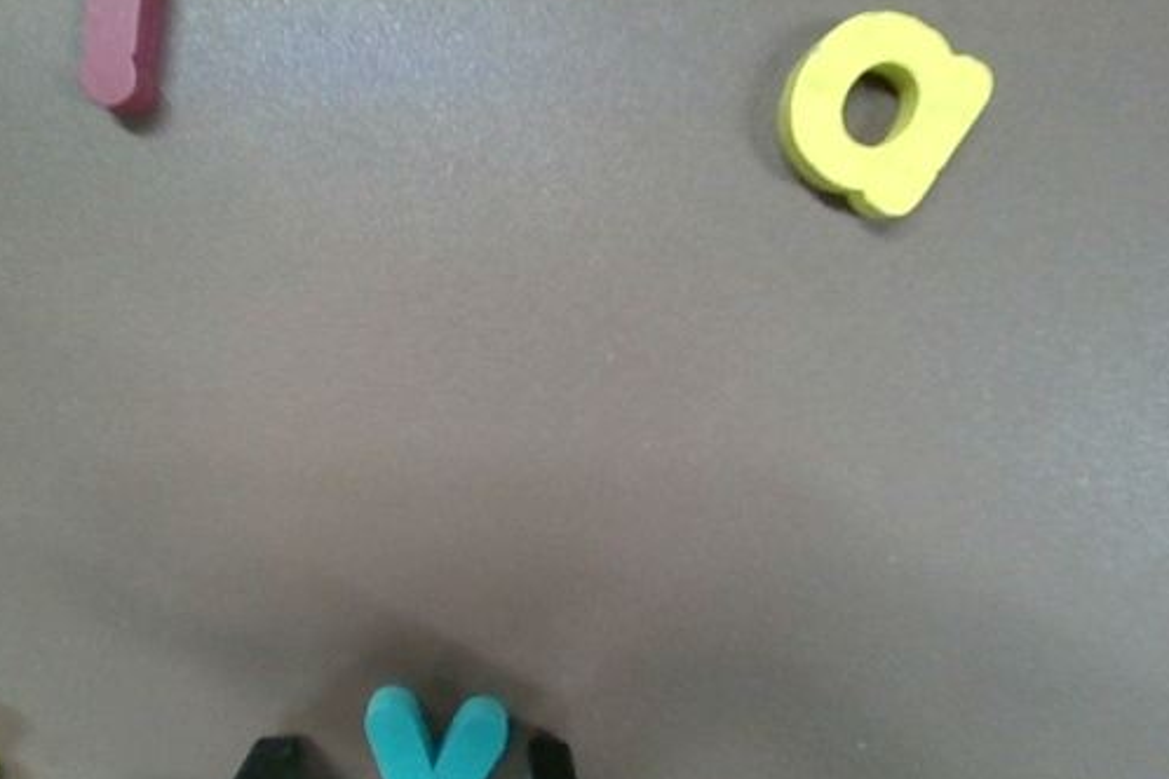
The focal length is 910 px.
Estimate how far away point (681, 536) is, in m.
0.150
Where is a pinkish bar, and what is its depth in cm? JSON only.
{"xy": [127, 5], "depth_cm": 13.3}
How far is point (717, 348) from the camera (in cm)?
14.4
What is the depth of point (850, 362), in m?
0.144
